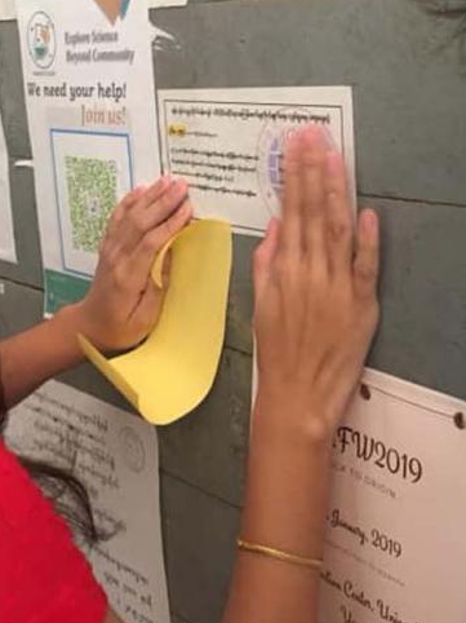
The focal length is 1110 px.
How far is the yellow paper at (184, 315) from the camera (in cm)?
87.0
